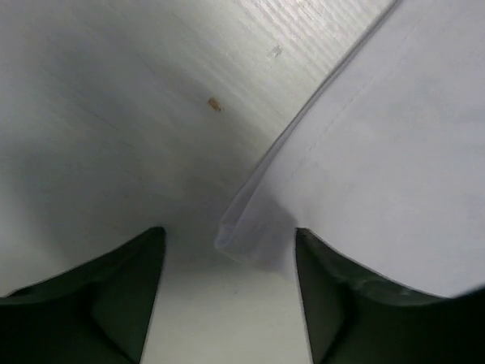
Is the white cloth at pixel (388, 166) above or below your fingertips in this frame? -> The white cloth at pixel (388, 166) appears above the fingertips in the frame.
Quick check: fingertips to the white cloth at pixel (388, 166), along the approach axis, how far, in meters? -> Roughly 0.024 m.
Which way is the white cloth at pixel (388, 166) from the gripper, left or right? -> My answer: right.
